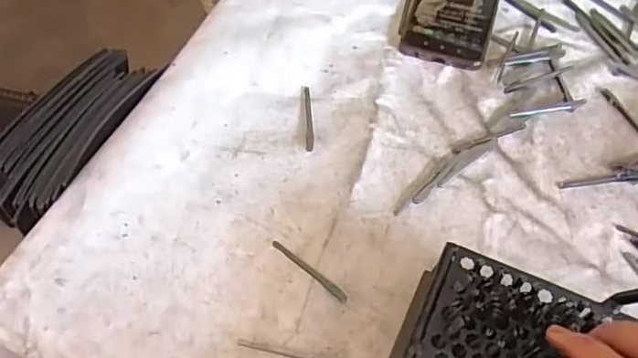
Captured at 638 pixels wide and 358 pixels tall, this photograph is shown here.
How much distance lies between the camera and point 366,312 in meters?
0.37

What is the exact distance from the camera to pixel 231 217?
1.350 ft

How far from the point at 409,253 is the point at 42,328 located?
0.25 meters

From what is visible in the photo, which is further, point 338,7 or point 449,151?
point 338,7

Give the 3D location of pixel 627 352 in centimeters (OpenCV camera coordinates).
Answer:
(14.0, 7.9, 25.1)

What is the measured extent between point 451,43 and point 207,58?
0.22 m

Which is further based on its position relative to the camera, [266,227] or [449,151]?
[449,151]

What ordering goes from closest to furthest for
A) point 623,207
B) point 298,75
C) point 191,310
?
point 191,310 → point 623,207 → point 298,75

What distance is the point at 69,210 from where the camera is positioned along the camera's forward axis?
0.41 meters

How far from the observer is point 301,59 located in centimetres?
49.6

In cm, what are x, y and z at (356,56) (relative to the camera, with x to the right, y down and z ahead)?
(3.4, -11.1, 50.0)

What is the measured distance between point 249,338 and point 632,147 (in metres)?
0.34

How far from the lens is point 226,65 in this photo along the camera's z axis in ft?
1.60

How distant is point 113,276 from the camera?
0.38m

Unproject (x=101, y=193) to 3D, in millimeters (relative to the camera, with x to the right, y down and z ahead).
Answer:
(-164, 11, 416)

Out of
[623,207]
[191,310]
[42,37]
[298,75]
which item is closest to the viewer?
[191,310]

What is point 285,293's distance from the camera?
1.236ft

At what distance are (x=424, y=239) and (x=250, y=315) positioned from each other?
13.7 centimetres

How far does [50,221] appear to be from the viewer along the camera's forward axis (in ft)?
1.32

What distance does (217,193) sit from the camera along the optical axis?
42.4cm

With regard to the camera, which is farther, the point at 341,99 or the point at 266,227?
the point at 341,99

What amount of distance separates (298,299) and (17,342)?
184 millimetres

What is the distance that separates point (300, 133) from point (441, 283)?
18.8 cm
